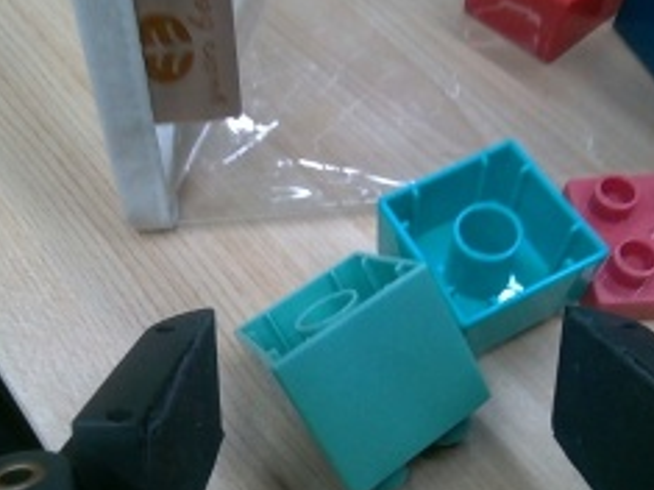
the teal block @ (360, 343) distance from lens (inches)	3.9
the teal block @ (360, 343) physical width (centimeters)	3.0
